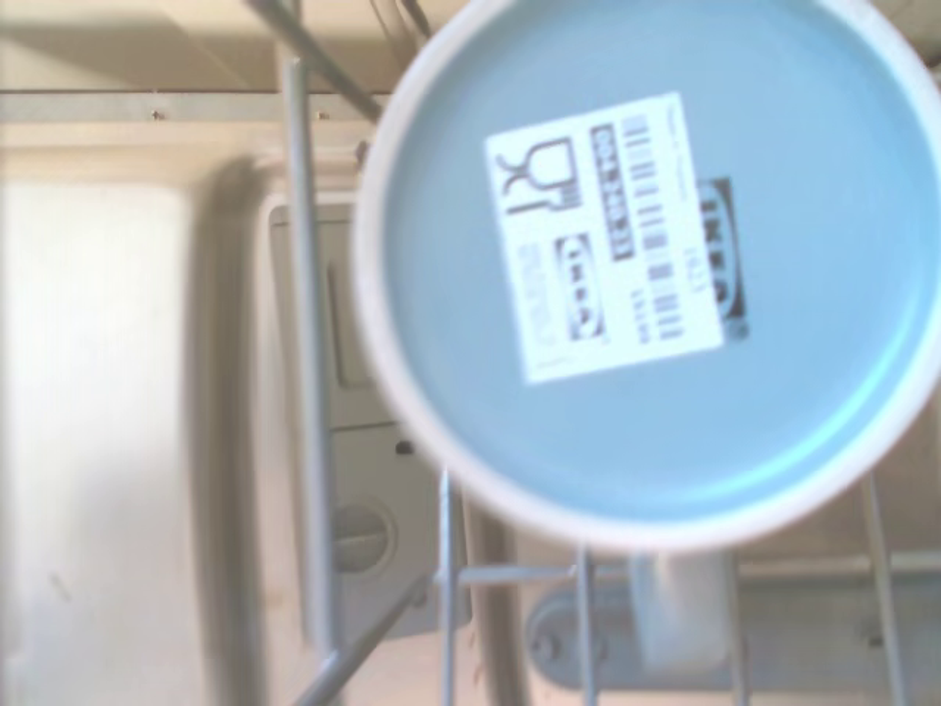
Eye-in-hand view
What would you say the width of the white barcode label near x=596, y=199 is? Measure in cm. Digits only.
2.6
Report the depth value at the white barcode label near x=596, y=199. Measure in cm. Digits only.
11.6
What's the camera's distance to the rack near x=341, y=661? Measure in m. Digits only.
0.152
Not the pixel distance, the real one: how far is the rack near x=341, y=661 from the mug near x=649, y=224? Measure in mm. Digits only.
91
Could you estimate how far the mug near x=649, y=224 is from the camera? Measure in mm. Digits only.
115
